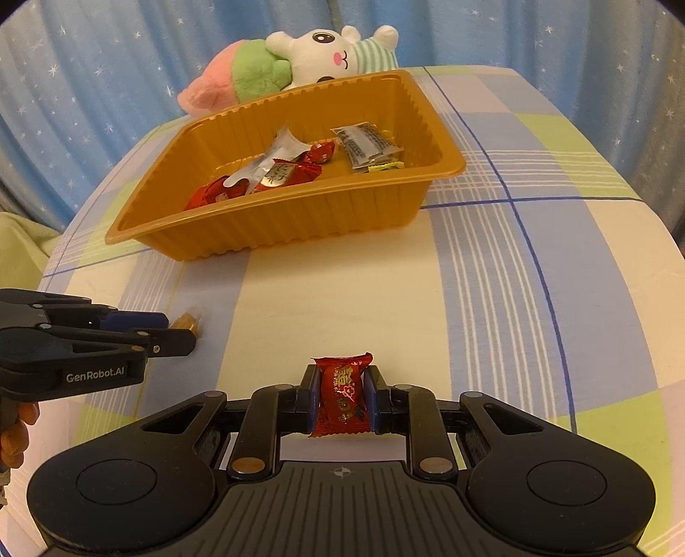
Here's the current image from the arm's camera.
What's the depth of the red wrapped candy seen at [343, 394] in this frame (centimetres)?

I'd say 13.4 cm.

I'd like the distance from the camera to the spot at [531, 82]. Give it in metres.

0.525 m, roughly.

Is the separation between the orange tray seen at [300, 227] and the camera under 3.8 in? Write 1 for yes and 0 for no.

0

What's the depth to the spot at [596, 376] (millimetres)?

It's about 144 mm away.

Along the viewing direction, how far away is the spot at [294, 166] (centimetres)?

Looks like 25.7 cm.

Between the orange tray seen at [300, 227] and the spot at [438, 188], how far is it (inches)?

The distance is about 4.9 in.

